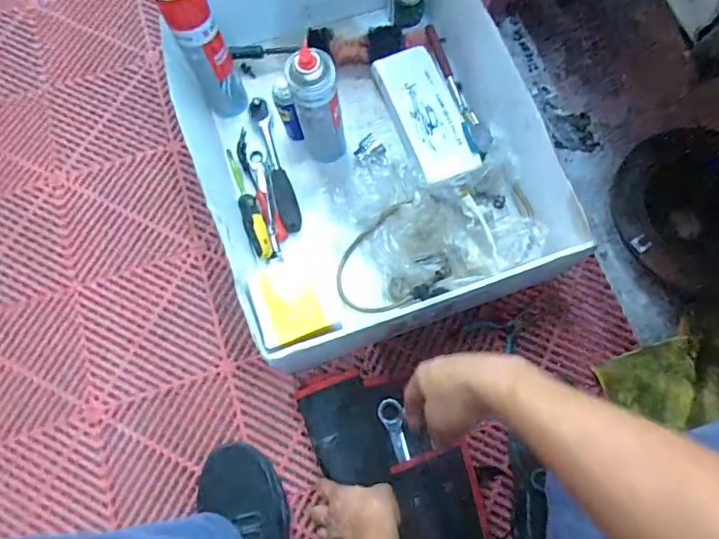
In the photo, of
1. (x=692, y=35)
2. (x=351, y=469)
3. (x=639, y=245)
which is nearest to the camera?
(x=692, y=35)

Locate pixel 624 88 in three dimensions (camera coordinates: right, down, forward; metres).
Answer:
(0.476, -0.325, 0.835)

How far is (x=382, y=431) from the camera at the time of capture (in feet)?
2.181

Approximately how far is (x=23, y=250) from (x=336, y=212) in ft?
1.631

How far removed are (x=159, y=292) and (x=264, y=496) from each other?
13.46 inches

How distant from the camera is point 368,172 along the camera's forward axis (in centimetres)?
73.4

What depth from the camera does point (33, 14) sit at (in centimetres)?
90.2

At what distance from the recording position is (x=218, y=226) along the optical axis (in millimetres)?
615

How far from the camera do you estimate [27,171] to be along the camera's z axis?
2.624 feet

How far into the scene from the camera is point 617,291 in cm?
72.8

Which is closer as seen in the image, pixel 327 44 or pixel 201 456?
pixel 201 456

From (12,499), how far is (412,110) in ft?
2.623

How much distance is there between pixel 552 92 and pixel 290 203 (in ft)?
1.655

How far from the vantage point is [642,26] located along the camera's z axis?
0.868 meters

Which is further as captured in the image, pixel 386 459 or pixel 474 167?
pixel 474 167

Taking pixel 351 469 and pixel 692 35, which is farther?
pixel 351 469

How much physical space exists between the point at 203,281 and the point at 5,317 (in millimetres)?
301

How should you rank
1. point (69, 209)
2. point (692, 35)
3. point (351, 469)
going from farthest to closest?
point (69, 209), point (351, 469), point (692, 35)

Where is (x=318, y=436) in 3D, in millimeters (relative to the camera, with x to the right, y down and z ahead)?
(-52, 217, 615)

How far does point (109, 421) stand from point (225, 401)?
162 mm

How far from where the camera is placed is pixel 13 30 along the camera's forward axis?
89.2cm

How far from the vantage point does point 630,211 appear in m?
0.750

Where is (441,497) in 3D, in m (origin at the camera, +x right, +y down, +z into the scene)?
(0.111, 0.306, 0.632)
